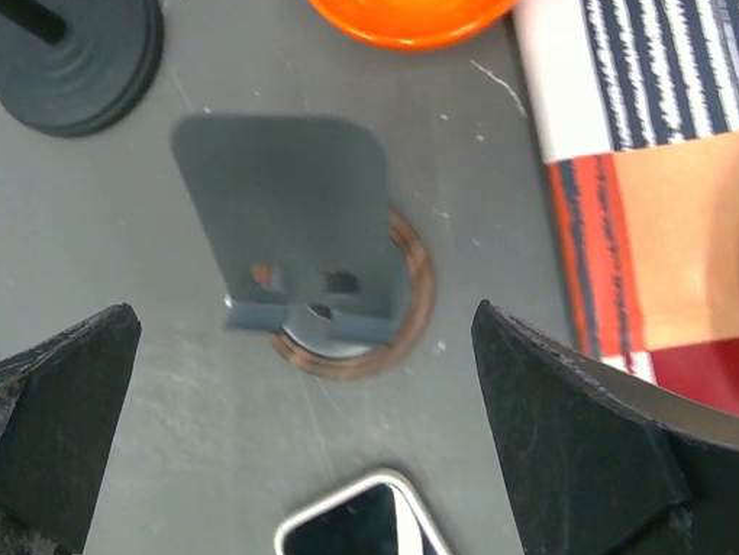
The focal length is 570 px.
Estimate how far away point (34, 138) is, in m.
0.340
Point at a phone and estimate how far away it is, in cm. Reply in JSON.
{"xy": [368, 533], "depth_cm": 27.1}
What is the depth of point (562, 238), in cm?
26.3
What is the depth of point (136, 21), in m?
0.313
